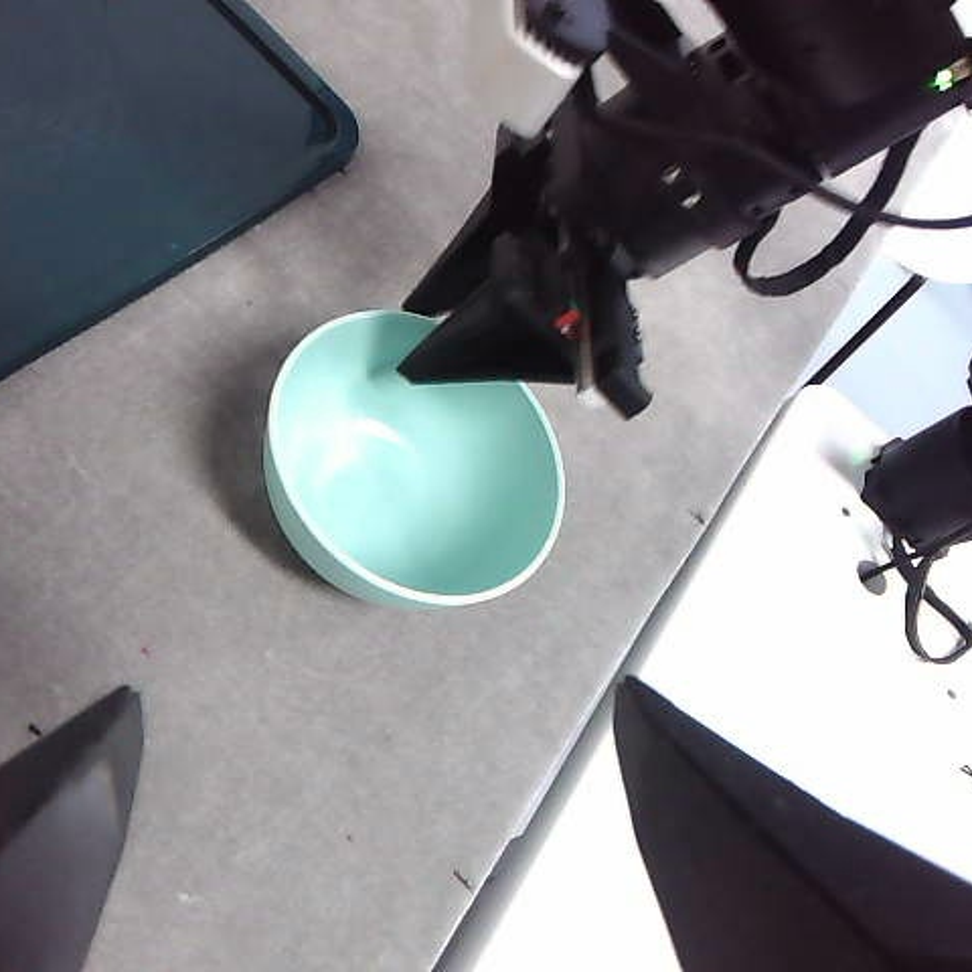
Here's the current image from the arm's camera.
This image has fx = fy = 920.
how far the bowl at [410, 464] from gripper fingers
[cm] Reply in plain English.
The distance separating the bowl at [410, 464] from the fingertips is 27.7 centimetres.
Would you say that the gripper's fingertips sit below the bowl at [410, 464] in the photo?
Yes.
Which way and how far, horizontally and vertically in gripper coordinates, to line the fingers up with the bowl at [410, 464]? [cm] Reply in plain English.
Aligning the claw with the bowl at [410, 464] in gripper coordinates takes 1.1 centimetres right and 5.9 centimetres down.
